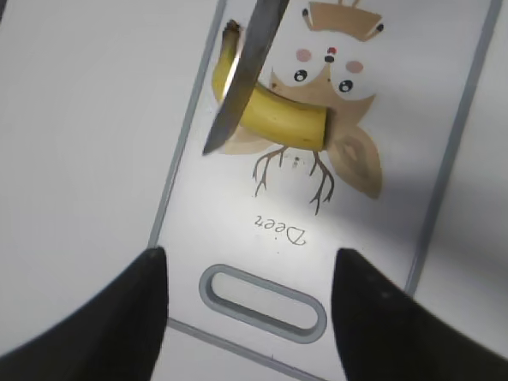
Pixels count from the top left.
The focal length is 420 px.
[INFO] fingertips to the banana at [287, 122] along approach axis: 20 cm
[INFO] side shift to align with the banana at [287, 122]: 3 cm to the right
